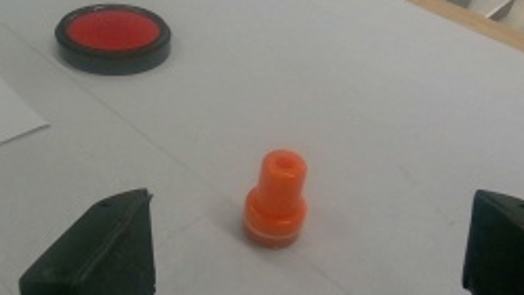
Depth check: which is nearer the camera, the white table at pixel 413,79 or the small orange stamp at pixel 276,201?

the small orange stamp

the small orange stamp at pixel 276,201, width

approximately 0.024 metres

